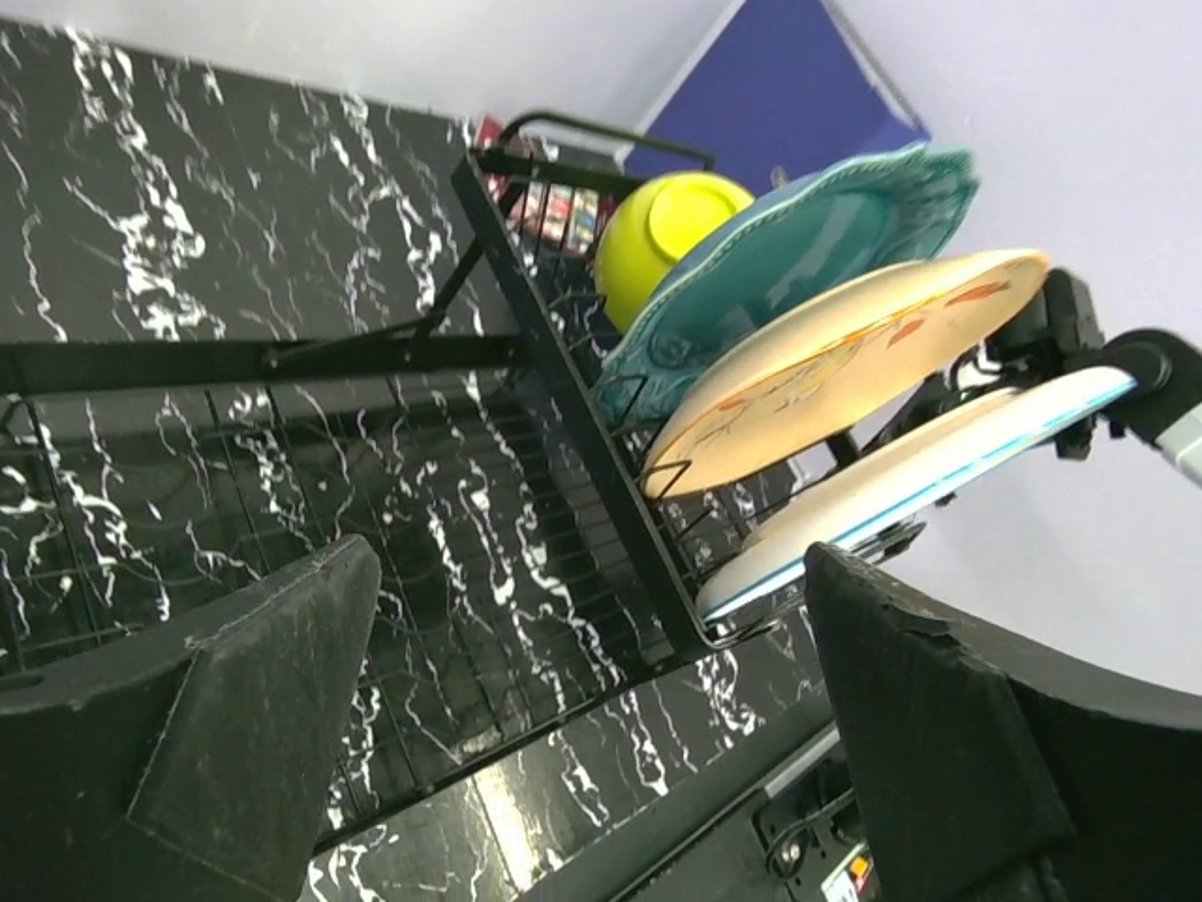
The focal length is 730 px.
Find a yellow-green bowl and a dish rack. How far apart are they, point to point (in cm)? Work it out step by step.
Yellow-green bowl: pixel (678, 207), depth ≈ 39.5 cm
Dish rack: pixel (173, 470), depth ≈ 44.4 cm
Difference across the image ≈ 33.6 cm
Depth difference = 44.4 − 39.5 = 4.9 cm
Distance = √(difference across the image² + depth difference²) = √(33.6² + 4.9²) = 34.0 cm
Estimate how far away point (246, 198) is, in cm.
58.0
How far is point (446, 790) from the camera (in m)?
0.448
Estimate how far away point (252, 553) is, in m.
0.448
